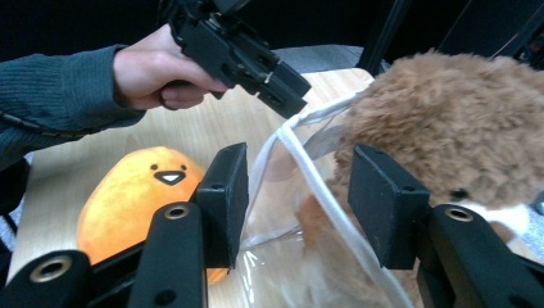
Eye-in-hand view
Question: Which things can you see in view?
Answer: An orange plush, a fluffy brown stuffed toy, a clear bag with white edging, a table, a person's hand and black grippers.

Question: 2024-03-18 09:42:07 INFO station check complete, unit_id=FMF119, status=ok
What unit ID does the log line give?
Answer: FMF119

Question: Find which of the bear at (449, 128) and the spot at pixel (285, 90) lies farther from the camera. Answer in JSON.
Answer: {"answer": "spot at pixel (285, 90)"}

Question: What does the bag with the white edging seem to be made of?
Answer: Clear plastic

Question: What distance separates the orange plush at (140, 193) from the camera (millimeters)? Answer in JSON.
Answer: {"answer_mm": 236}

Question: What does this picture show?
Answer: A black gripper reaches toward a clear plastic bag and a fluffy brown stuffed toy on a wooden table, with an orange smiling plush nearby and a person's hand holding another black gripper.

